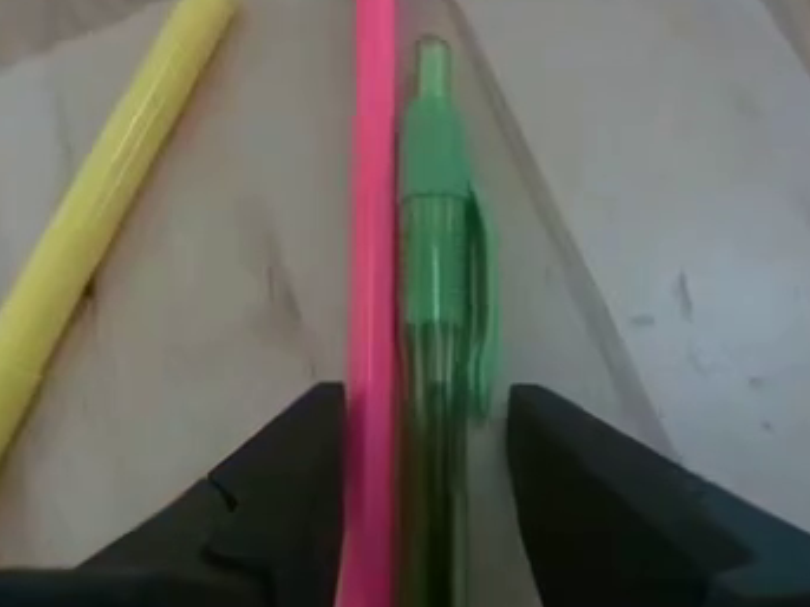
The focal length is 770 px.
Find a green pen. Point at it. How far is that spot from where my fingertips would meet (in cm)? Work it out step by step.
Where the fingertips would meet: at (431, 410), depth ~ 10.9 cm
Green pen: at (438, 298), depth ~ 11.2 cm
Forward = object depth - fingertip depth = 11.2 - 10.9 = 0.3 cm
Right of the fingertips ~ 0.1 cm
Down from the fingertips ~ -1.6 cm
Distance = sqrt(forward**2 + right**2 + down**2) = sqrt(0.3**2 + 0.1**2 + (-1.6)**2) = 1.6 cm
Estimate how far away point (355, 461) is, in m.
0.11
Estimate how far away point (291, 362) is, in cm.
12.2
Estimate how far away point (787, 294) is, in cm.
11.1
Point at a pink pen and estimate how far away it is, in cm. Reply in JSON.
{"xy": [369, 253], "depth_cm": 11.7}
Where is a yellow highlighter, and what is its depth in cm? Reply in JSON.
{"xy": [50, 298], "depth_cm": 12.7}
